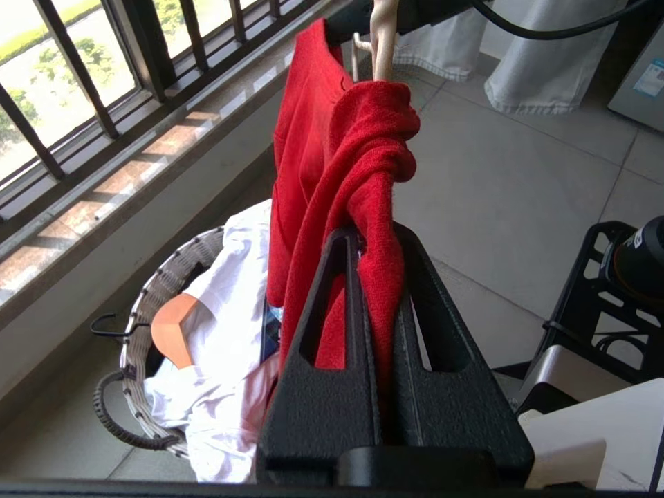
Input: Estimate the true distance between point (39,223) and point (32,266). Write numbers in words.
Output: Three inches
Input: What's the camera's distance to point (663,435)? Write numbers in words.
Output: Ten inches
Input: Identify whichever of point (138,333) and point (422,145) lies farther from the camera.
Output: Point (422,145)
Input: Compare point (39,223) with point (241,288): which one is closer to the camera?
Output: Point (241,288)
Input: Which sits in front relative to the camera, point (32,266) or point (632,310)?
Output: Point (632,310)
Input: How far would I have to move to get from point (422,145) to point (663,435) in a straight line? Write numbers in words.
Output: Forty-seven inches
